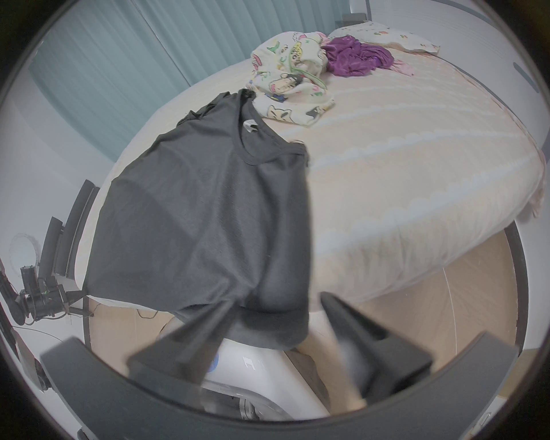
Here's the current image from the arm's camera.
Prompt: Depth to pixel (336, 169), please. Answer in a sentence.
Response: It's about 13.1 centimeters away.

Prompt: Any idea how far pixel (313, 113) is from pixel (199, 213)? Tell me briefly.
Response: 19.2 centimeters

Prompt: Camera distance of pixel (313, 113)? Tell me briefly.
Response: 17.0 centimeters or so.

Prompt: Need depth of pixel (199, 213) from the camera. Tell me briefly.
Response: Close to 14.7 centimeters.

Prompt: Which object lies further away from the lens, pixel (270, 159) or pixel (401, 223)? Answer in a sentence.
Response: I'd go with pixel (270, 159).

